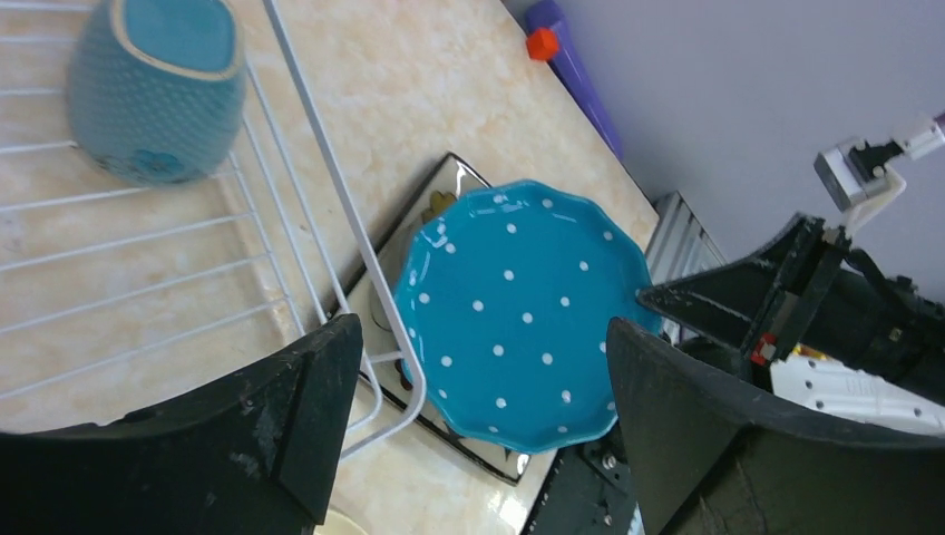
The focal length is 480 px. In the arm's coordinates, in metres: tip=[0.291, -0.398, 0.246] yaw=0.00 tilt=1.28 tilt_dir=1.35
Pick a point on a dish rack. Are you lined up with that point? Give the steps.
Dish rack: at (165, 283)
Where the gripper would land, going straight down: (286, 387)
Gap right in the picture ≈ -0.081 m
Gap up in the picture ≈ 0.058 m
Picture right, in the arm's axes = (cos(yaw), sin(yaw)) = (cos(0.00), sin(0.00)) = (1.000, 0.000)
Picture up, in the arm's axes = (-sin(yaw), cos(yaw)) = (0.000, 1.000)
Move = gap right × picture right + gap up × picture up = -0.081 × (1.000, 0.000) + 0.058 × (0.000, 1.000) = (-0.081, 0.058) m
Goal = tip + move = (0.291, -0.398) + (-0.081, 0.058) = (0.210, -0.340) m
Length of the move = √((-0.081)² + 0.058²) = 0.100 m
Lined up (within 0.02 m)? 0.100 ≥ 0.02, so no
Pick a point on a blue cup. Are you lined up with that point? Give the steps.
Blue cup: at (155, 86)
Where the gripper would land, going straight down: (286, 387)
Gap right in the picture ≈ -0.103 m
Gap up in the picture ≈ 0.112 m
Picture right, in the arm's axes = (cos(yaw), sin(yaw)) = (cos(0.00), sin(0.00)) = (1.000, 0.000)
Picture up, in the arm's axes = (-sin(yaw), cos(yaw)) = (0.000, 1.000)
Move = gap right × picture right + gap up × picture up = -0.103 × (1.000, 0.000) + 0.112 × (0.000, 1.000) = (-0.103, 0.112) m
Goal = tip + move = (0.291, -0.398) + (-0.103, 0.112) = (0.188, -0.286) m
Length of the move = √((-0.103)² + 0.112²) = 0.152 m
Lined up (within 0.02 m)? 0.152 ≥ 0.02, so no
